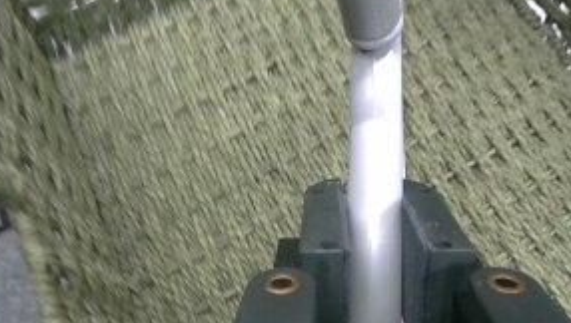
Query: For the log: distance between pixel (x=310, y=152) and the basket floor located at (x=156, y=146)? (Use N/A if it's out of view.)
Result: approximately 7.9 cm
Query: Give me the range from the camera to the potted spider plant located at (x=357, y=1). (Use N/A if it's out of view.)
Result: N/A
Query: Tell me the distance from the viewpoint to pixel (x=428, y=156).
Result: approximately 20.8 cm
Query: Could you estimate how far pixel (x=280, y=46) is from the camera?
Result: approximately 24.5 cm
